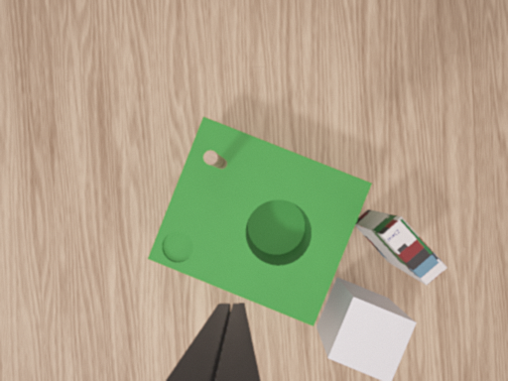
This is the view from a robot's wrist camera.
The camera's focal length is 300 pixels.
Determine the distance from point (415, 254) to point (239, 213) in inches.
5.0 inches
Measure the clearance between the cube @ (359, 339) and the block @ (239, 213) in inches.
0.7 inches
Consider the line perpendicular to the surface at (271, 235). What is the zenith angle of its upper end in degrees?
0°
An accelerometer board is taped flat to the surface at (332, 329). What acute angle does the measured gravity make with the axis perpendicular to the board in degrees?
90°
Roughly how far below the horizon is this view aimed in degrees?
88°
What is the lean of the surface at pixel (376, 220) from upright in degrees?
0°
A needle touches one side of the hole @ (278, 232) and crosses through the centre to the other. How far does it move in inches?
2.0 inches
